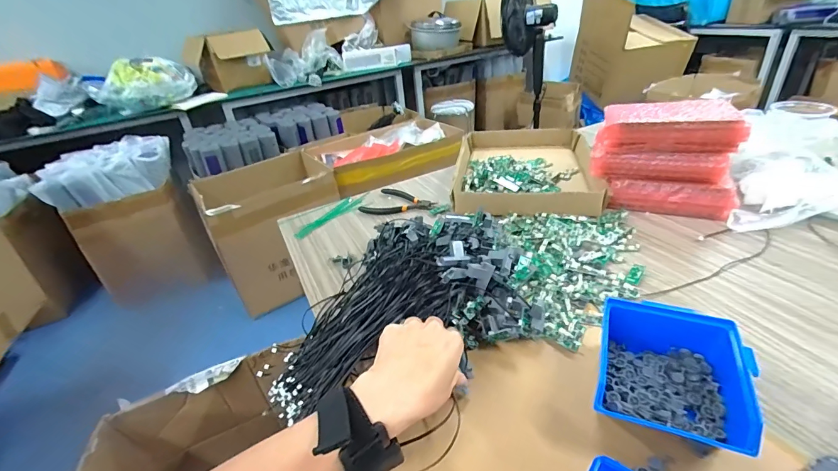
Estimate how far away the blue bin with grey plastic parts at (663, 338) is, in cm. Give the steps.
Edge pixels: (598, 365), (761, 408)
True span across the line of sight ≈ 15.8 cm
Apparent span = sqrt((761 - 598)^2 + (408 - 365)^2) = 169 px
Focal length ≈ 390 px
Distance = focal length * true span / apparent span = 390 * 15.8 / 169 = 36.5 cm
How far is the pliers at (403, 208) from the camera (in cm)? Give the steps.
Edge pixels: (358, 210), (437, 203)
True span across the line of sight ≈ 16.3 cm
Apparent span = sqrt((437 - 358)^2 + (210 - 203)^2) = 79 px
Distance = focal length * true span / apparent span = 390 * 16.3 / 79 = 80.5 cm
